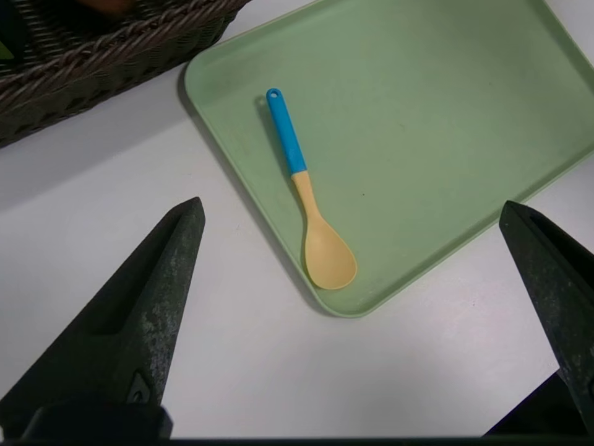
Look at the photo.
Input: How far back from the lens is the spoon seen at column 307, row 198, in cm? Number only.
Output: 33.8
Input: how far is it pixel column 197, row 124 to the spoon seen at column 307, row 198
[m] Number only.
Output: 0.118
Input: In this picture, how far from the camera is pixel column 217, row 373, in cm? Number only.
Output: 31.4
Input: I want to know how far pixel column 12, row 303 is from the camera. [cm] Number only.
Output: 31.0
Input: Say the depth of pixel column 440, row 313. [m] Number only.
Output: 0.343
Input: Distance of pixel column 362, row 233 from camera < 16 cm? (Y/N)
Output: N
